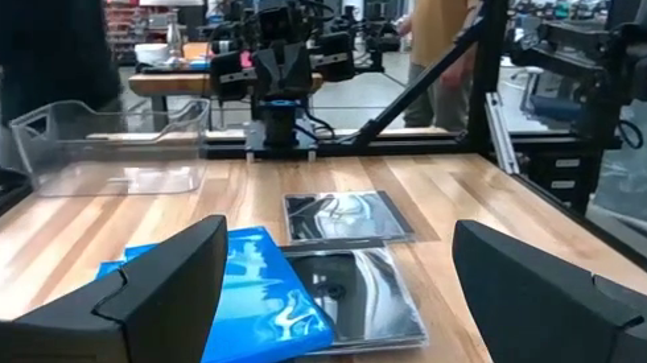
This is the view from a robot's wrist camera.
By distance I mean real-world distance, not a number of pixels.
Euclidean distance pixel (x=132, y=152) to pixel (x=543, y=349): 600 millimeters
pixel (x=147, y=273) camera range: 72 millimeters
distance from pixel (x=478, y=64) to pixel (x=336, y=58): 307 millimeters
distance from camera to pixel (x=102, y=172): 588 millimeters
